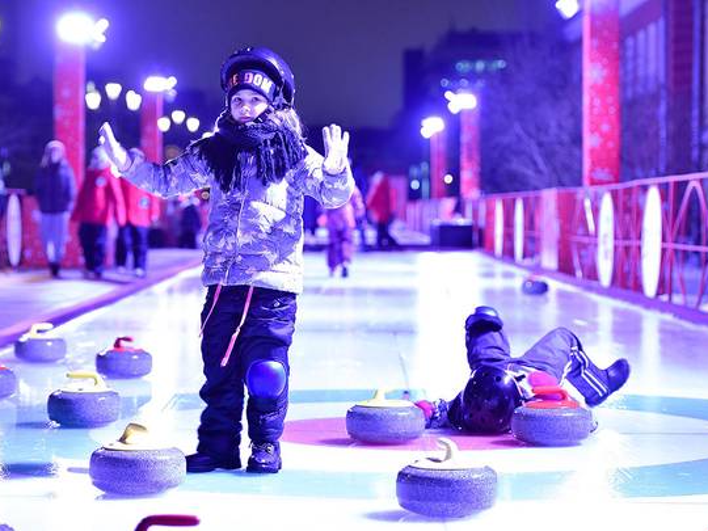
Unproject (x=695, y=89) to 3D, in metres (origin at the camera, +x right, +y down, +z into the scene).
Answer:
(8.30, -4.27, 38.38)

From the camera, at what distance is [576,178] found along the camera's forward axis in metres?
41.7

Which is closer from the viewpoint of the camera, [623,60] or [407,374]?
[407,374]

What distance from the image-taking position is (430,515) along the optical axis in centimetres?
556

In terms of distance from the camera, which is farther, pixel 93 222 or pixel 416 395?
pixel 93 222

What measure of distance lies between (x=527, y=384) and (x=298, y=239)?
1553 mm

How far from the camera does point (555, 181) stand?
4387 centimetres

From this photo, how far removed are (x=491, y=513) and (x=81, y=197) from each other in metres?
17.0

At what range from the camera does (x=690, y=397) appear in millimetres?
9271

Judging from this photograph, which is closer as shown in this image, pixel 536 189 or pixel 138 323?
pixel 138 323

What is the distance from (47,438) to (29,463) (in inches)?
29.3

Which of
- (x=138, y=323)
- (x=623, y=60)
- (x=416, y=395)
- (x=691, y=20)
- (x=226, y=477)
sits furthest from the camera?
(x=623, y=60)

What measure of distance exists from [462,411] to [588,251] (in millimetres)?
15830

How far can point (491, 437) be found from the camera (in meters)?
7.50

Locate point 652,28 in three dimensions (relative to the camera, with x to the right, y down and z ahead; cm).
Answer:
(888, -707, 4699)

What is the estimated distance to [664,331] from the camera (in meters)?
14.5

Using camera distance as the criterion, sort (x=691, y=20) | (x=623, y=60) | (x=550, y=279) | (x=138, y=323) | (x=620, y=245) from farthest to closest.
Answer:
(x=623, y=60)
(x=691, y=20)
(x=550, y=279)
(x=620, y=245)
(x=138, y=323)

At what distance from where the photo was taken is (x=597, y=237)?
22.7 m

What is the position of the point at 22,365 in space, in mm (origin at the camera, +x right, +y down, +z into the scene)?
(-2350, 707, 11085)

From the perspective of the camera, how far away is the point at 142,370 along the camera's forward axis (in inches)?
389

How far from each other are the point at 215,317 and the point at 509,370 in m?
1.73

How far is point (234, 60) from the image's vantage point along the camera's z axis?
257 inches

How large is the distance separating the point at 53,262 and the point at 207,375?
16.4 metres
